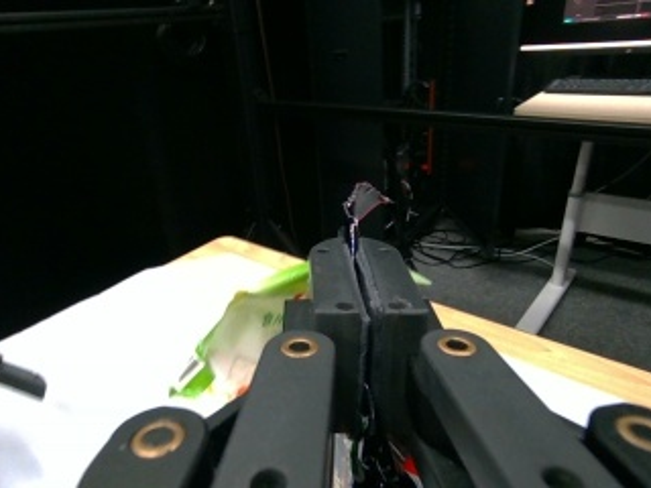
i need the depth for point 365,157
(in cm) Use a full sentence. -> From the viewpoint of this photo, point 365,157 is 169.0 cm away.
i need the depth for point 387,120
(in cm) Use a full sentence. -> From the viewpoint of this photo, point 387,120 is 122.7 cm away.
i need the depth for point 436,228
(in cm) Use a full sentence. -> From the viewpoint of this photo, point 436,228 is 225.1 cm away.
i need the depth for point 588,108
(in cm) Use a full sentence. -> From the viewpoint of this photo, point 588,108 is 106.7 cm away.
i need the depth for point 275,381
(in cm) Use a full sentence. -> From the viewpoint of this photo, point 275,381 is 6.1 cm away.
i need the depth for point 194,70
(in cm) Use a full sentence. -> From the viewpoint of this photo, point 194,70 is 141.4 cm away.
